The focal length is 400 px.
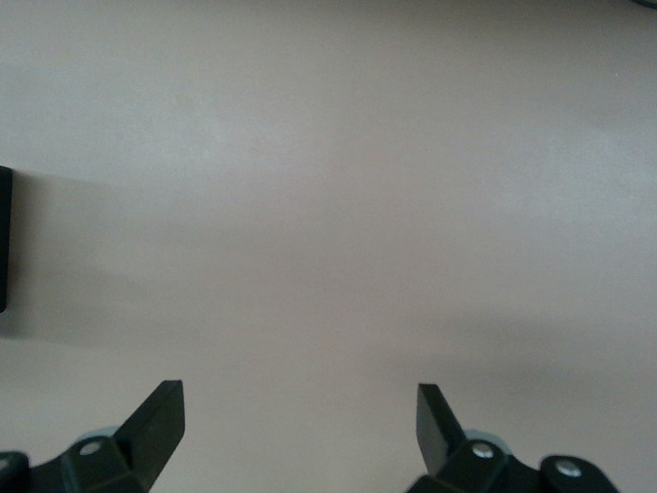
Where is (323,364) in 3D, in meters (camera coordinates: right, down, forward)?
(-0.011, 0.172, 0.588)

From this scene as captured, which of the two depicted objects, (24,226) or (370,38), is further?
(24,226)

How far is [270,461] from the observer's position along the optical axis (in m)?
0.607

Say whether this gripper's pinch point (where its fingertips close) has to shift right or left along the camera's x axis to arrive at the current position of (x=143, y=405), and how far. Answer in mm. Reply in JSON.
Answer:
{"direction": "left", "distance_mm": 52}

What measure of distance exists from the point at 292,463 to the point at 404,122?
53.3 centimetres

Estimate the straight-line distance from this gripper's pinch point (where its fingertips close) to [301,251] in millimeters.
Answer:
415

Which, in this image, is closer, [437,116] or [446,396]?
[437,116]

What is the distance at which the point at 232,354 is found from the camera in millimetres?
594

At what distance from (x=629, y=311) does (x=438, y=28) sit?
1.566 ft

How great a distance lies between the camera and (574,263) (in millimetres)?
554

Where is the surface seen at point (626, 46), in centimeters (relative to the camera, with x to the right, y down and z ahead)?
(39.3, -26.8, 52.4)

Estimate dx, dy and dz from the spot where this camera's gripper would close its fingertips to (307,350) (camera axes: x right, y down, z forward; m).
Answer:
(-0.024, 0.092, 0.423)

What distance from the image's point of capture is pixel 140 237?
585mm

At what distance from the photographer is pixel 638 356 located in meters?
0.562

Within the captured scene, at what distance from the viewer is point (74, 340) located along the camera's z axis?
1.986 feet

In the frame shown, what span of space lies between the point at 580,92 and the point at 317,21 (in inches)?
14.60

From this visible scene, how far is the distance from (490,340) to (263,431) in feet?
1.198

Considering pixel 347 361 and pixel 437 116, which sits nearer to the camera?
pixel 437 116

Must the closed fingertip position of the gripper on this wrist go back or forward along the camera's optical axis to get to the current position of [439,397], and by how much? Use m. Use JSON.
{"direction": "back", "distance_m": 0.032}

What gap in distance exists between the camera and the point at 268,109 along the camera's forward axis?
0.557m

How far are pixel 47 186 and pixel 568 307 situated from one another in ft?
2.556

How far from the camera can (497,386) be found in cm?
57.6

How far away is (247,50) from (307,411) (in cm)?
52.9

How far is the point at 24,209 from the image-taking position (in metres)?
0.590

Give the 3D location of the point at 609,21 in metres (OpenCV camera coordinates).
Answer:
(0.369, -0.301, 0.523)
